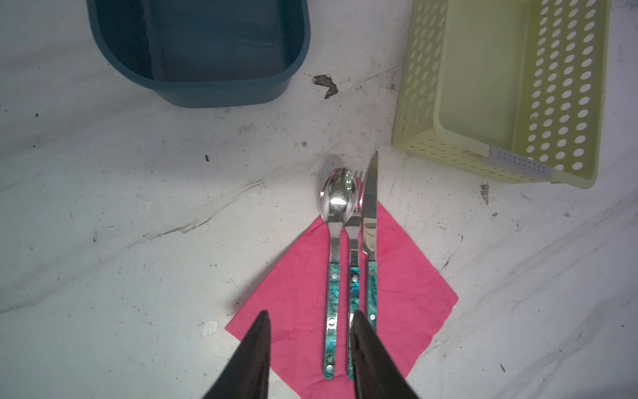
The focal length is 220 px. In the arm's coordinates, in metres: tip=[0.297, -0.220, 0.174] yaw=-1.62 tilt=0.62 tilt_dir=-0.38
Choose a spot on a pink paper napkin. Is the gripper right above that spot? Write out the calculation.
Pink paper napkin: pixel (417, 298)
Spot straight below the gripper: (280, 265)
Offset right in the image ≈ 0.167 m
Offset up in the image ≈ -0.046 m
Image right, in the arm's axes = (cos(yaw), sin(yaw)) = (cos(-1.62), sin(-1.62)) = (-0.049, -0.999)
Image up, in the arm's axes = (-sin(yaw), cos(yaw)) = (0.999, -0.049)
Move = offset right * image right + offset up * image up = 0.167 * (-0.049, -0.999) + (-0.046) * (0.999, -0.049) = (-0.054, -0.165) m
New position = tip + move = (0.297, -0.220) + (-0.054, -0.165) = (0.243, -0.385) m
Distance to move = sqrt((-0.054)^2 + (-0.165)^2) = 0.174 m
Lined up (within 0.02 m)? 0.174 >= 0.02, so no
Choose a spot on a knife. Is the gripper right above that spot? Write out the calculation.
Knife: pixel (369, 234)
Spot straight below the gripper: (280, 265)
Offset right in the image ≈ 0.103 m
Offset up in the image ≈ 0.028 m
Image right, in the arm's axes = (cos(yaw), sin(yaw)) = (cos(-1.62), sin(-1.62)) = (-0.049, -0.999)
Image up, in the arm's axes = (-sin(yaw), cos(yaw)) = (0.999, -0.049)
Move = offset right * image right + offset up * image up = 0.103 * (-0.049, -0.999) + 0.028 * (0.999, -0.049) = (0.023, -0.104) m
New position = tip + move = (0.297, -0.220) + (0.023, -0.104) = (0.320, -0.324) m
Distance to move = sqrt(0.023^2 + (-0.104)^2) = 0.107 m
Lined up (within 0.02 m)? 0.107 >= 0.02, so no
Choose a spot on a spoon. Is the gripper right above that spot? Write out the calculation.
Spoon: pixel (337, 194)
Spot straight below the gripper: (280, 265)
Offset right in the image ≈ 0.058 m
Offset up in the image ≈ 0.069 m
Image right, in the arm's axes = (cos(yaw), sin(yaw)) = (cos(-1.62), sin(-1.62)) = (-0.049, -0.999)
Image up, in the arm's axes = (-sin(yaw), cos(yaw)) = (0.999, -0.049)
Move = offset right * image right + offset up * image up = 0.058 * (-0.049, -0.999) + 0.069 * (0.999, -0.049) = (0.066, -0.061) m
New position = tip + move = (0.297, -0.220) + (0.066, -0.061) = (0.363, -0.281) m
Distance to move = sqrt(0.066^2 + (-0.061)^2) = 0.090 m
Lined up (within 0.02 m)? 0.090 >= 0.02, so no
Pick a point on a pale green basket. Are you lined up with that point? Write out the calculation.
Pale green basket: pixel (499, 110)
Spot straight below the gripper: (280, 265)
Offset right in the image ≈ 0.309 m
Offset up in the image ≈ 0.189 m
Image right, in the arm's axes = (cos(yaw), sin(yaw)) = (cos(-1.62), sin(-1.62)) = (-0.049, -0.999)
Image up, in the arm's axes = (-sin(yaw), cos(yaw)) = (0.999, -0.049)
Move = offset right * image right + offset up * image up = 0.309 * (-0.049, -0.999) + 0.189 * (0.999, -0.049) = (0.174, -0.318) m
New position = tip + move = (0.297, -0.220) + (0.174, -0.318) = (0.471, -0.538) m
Distance to move = sqrt(0.174^2 + (-0.318)^2) = 0.362 m
Lined up (within 0.02 m)? 0.362 >= 0.02, so no
